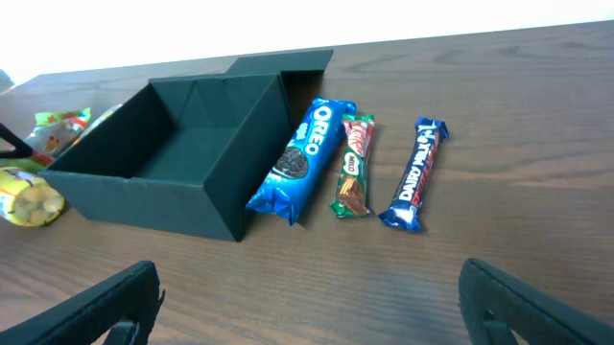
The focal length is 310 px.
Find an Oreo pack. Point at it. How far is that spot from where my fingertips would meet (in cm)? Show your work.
Where the fingertips would meet: at (303, 285), depth ≈ 9.5 cm
Oreo pack: at (280, 196), depth ≈ 27.3 cm
Ahead = object depth − fingertip depth = 27.3 − 9.5 = 17.8 cm
Right of the fingertips ≈ -2.0 cm
Down from the fingertips ≈ -1.2 cm
Straight-line distance = √(ahead² + right² + down²) = √(17.8² + (-2.0)² + (-1.2)²) = 18.0 cm
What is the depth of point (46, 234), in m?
0.358
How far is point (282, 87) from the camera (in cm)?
36.5
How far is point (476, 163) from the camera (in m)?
0.306
